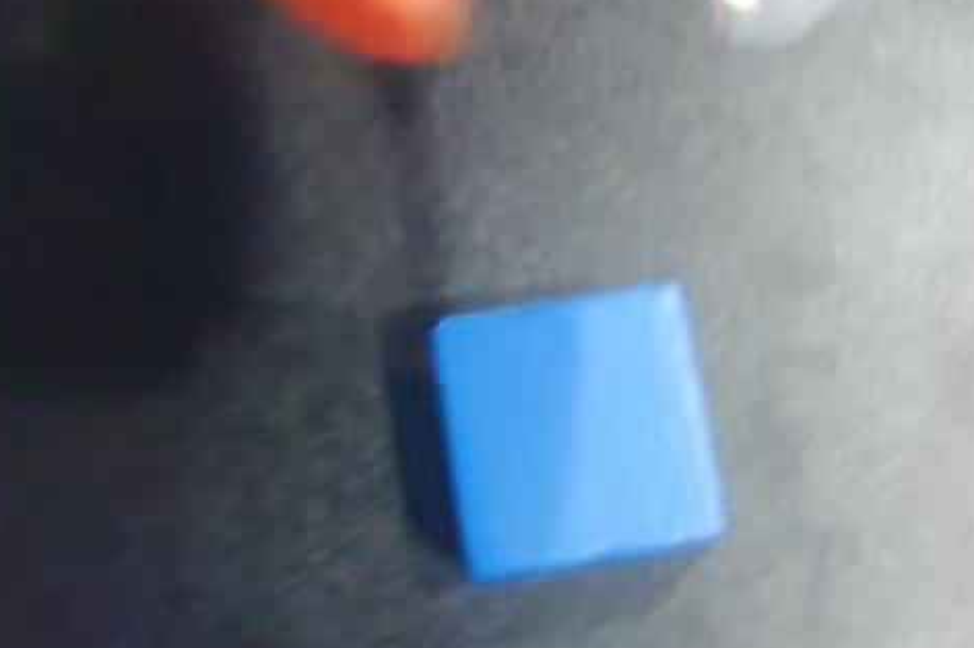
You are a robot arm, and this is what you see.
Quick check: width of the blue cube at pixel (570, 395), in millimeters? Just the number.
31
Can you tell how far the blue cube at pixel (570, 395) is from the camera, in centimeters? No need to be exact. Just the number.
16
